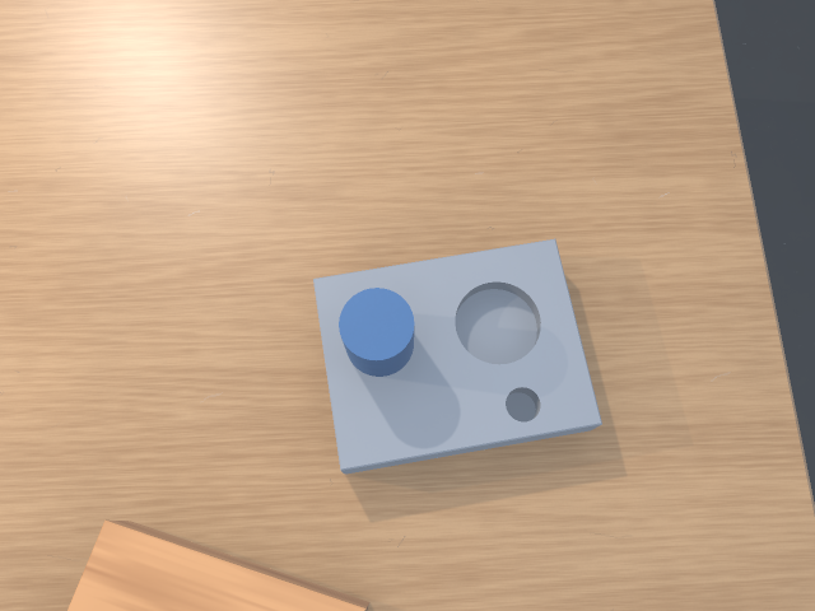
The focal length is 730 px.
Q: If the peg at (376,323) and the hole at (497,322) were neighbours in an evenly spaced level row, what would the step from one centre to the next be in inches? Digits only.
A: 1.7
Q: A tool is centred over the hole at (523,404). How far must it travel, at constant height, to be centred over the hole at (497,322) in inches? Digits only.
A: 1.2
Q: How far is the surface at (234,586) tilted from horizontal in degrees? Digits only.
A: 0
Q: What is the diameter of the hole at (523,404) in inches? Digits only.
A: 0.5
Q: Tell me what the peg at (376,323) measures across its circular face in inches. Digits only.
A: 1.0
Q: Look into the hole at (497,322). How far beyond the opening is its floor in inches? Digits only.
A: 0.3
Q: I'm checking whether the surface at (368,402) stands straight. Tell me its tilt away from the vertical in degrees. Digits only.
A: 90
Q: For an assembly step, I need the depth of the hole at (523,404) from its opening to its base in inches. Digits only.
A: 0.4
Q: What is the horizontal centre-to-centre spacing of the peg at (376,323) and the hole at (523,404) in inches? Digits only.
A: 2.2
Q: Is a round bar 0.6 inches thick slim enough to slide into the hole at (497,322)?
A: yes
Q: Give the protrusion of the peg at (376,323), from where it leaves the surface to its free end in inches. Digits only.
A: 1.0
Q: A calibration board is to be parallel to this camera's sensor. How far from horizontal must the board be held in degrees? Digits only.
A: 17
